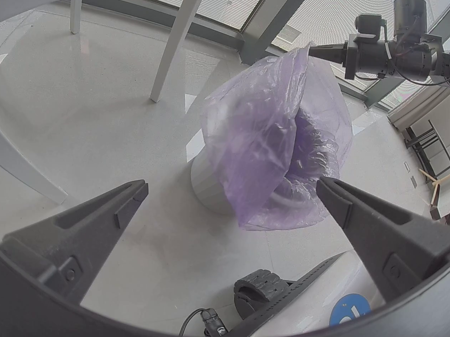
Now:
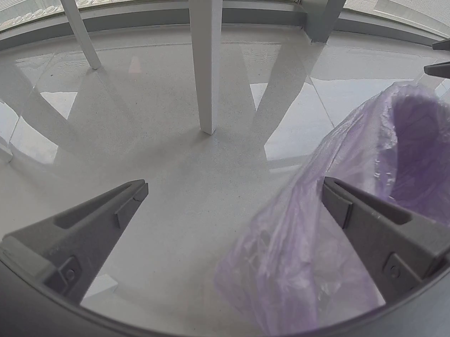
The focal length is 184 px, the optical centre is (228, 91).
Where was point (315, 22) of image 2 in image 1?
[247, 49]
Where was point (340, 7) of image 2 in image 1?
[269, 43]
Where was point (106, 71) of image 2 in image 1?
[82, 38]
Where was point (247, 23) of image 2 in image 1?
[198, 36]
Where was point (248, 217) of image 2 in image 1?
[171, 159]
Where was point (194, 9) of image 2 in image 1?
[176, 22]
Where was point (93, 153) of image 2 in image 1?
[63, 95]
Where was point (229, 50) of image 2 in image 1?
[179, 52]
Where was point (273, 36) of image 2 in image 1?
[214, 51]
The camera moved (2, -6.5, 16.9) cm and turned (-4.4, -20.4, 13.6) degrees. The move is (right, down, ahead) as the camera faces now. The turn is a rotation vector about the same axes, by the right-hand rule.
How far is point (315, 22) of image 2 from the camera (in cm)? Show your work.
Same point in image 1: (247, 49)
Lens distortion: too large to triangulate
Depth by eye ≈ 53.0 cm
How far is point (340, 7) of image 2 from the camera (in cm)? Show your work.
Same point in image 1: (269, 43)
Lens distortion: too large to triangulate
Depth by eye ≈ 46.7 cm
